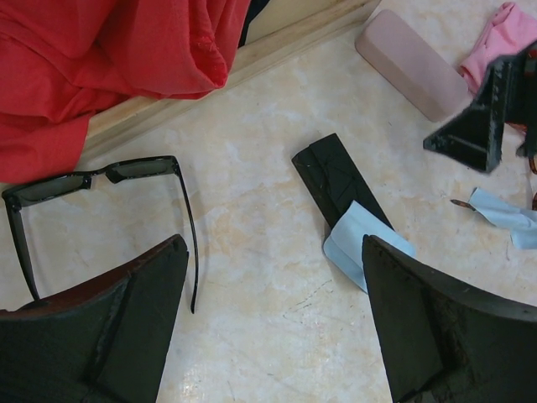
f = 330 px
For the fingers to line up with the light blue cloth at x=341, y=248, the hand should shift 7.3 cm to the right.
